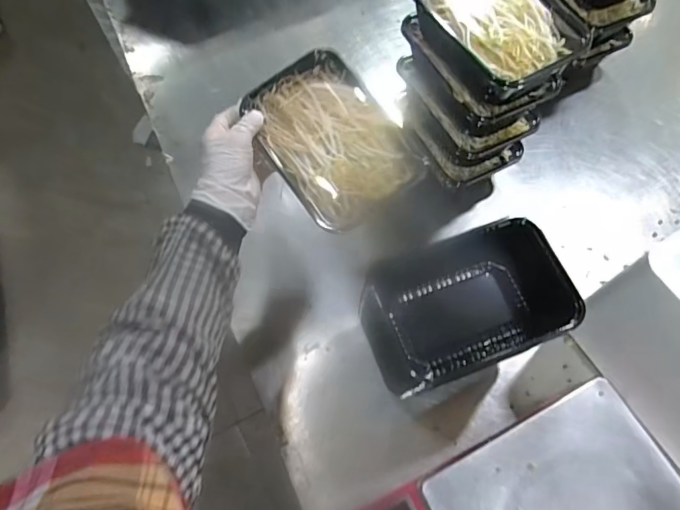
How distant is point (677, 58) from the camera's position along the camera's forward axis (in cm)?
86.9

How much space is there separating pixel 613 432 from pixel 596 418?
1.9 centimetres

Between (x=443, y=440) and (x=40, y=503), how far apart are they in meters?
0.442

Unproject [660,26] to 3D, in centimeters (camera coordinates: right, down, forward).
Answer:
(60.1, -42.9, 90.9)

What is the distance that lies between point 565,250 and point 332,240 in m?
0.327

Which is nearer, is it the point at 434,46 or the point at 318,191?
the point at 318,191

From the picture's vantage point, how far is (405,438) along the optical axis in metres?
0.567

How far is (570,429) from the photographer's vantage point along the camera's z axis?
1.544 ft

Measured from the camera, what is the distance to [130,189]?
68.07 inches

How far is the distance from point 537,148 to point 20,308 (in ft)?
5.282

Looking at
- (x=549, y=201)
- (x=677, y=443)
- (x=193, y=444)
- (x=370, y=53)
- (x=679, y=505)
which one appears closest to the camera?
(x=193, y=444)

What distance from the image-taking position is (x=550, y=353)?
24.25 inches

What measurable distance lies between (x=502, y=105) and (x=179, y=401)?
443mm

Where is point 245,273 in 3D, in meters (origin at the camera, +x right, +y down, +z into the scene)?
(-0.134, 0.026, 0.688)

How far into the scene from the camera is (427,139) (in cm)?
66.2

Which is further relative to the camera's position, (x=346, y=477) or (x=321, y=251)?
(x=321, y=251)

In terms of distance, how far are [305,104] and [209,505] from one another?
1.163 metres

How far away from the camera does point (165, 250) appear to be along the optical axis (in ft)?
1.284

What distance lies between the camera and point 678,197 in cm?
71.4

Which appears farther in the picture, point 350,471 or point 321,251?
point 321,251

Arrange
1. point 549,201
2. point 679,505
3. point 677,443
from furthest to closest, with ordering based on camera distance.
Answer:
point 549,201 → point 677,443 → point 679,505

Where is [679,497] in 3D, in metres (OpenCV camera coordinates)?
(0.310, 0.221, 0.442)

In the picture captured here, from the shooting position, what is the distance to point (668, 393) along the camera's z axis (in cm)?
51.6
